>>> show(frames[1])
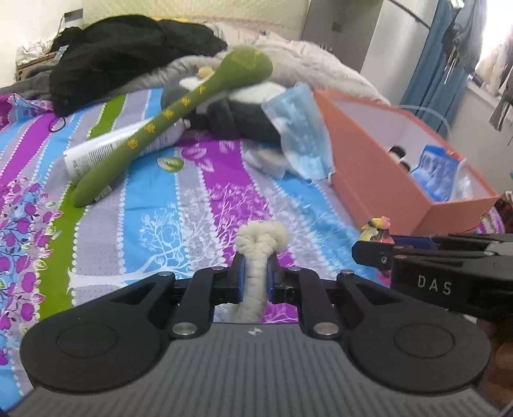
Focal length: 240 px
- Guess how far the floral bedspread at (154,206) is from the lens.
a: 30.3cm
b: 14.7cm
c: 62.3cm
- a
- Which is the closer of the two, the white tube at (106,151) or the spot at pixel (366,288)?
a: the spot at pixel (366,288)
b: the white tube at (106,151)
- a
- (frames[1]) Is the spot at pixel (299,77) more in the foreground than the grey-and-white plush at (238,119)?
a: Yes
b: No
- b
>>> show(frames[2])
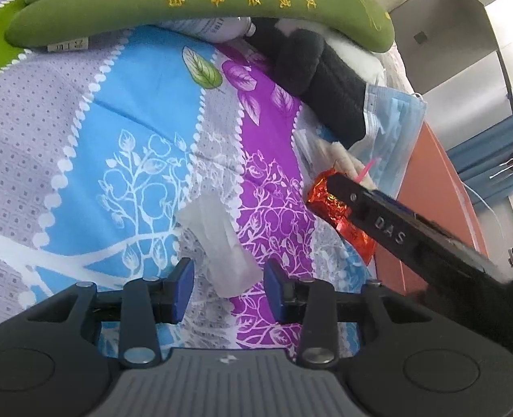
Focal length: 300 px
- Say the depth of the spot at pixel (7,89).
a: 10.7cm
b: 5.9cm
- a
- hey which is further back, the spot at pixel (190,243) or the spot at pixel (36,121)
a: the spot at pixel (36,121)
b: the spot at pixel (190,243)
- b
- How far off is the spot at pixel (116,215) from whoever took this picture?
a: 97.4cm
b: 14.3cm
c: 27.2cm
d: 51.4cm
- b
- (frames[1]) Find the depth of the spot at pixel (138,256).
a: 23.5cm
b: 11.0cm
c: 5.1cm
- a
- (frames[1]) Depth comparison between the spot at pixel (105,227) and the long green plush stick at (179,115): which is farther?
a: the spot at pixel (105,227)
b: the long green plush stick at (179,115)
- b
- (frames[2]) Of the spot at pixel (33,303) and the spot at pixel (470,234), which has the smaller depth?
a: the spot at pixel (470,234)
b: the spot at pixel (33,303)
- b
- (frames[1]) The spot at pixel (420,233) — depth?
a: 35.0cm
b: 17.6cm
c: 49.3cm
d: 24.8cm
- d
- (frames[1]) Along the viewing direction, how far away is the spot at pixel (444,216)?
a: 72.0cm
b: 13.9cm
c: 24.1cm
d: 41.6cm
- c
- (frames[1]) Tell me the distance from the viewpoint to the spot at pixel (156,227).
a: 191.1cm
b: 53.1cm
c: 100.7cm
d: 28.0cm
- d
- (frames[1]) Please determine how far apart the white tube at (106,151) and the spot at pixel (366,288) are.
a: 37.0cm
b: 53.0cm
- a
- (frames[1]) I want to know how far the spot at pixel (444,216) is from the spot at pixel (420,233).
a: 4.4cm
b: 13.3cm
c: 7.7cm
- a
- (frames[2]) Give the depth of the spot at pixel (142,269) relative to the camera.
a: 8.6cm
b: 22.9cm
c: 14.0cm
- c
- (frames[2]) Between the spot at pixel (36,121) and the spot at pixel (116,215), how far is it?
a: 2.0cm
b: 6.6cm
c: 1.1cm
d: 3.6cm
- b
